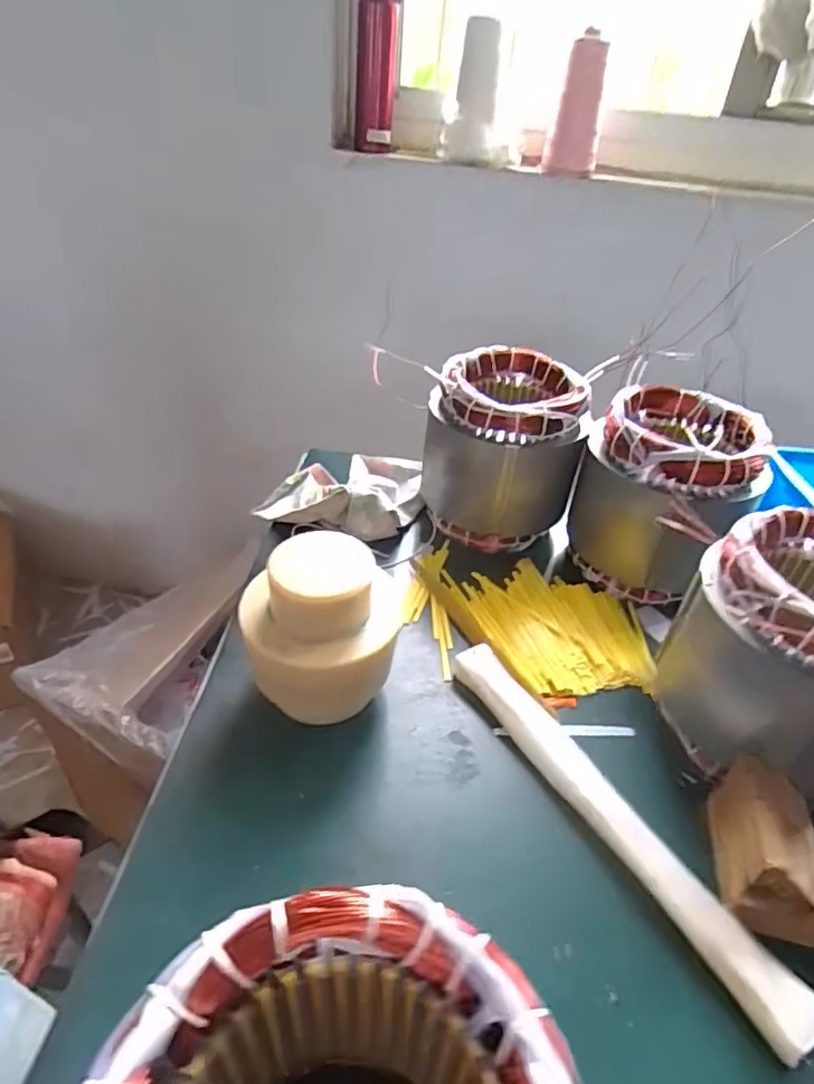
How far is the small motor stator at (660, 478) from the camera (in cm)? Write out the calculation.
Opposite edges: (669, 385), (669, 603)
Physical span: about 20.8 cm
Apparent span = 603 - 385 = 218 px
Focal length: about 630 px
Depth = focal length * physical span / apparent span = 630 * 20.8 / 218 = 60.1 cm
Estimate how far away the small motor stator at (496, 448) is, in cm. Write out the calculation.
Opposite edges: (505, 346), (505, 552)
Physical span: about 21.3 cm
Apparent span = 552 - 346 = 206 px
Depth = focal length * physical span / apparent span = 630 * 21.3 / 206 = 65.1 cm
